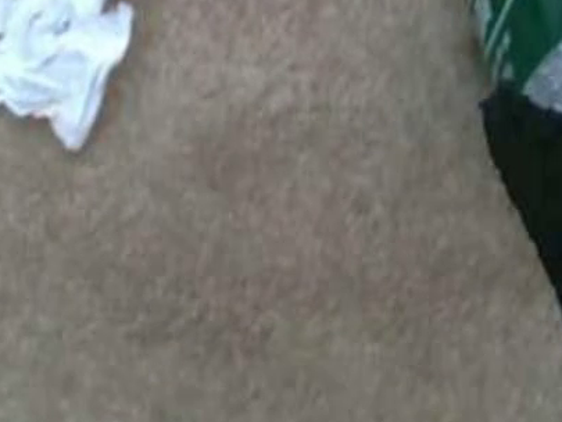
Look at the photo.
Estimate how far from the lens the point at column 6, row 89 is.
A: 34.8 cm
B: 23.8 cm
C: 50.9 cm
B
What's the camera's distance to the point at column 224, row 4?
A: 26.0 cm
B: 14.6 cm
A
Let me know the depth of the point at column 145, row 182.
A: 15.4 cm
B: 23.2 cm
B
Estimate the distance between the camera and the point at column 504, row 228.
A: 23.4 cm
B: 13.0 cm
A
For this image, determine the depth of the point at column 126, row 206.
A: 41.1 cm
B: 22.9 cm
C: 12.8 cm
B
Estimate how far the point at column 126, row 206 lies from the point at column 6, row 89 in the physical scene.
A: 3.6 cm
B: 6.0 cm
B
